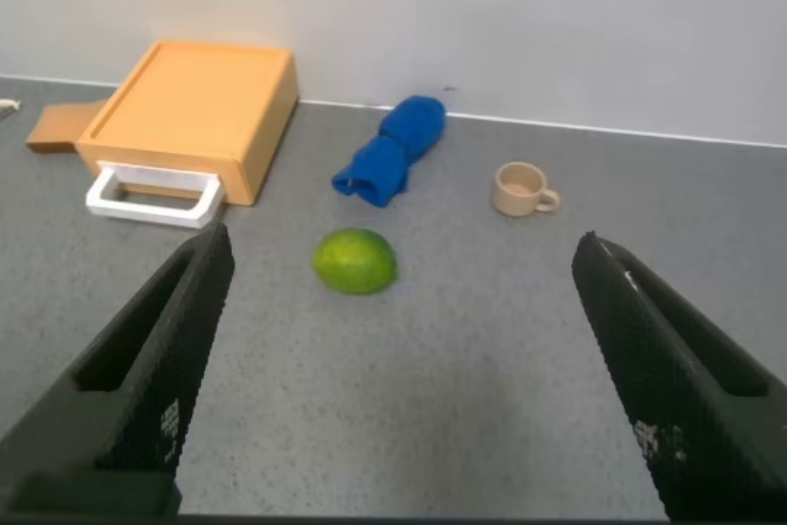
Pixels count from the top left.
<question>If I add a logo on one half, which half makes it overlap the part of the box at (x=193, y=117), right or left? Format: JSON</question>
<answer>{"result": "left"}</answer>
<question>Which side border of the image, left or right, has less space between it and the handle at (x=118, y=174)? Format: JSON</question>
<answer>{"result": "left"}</answer>
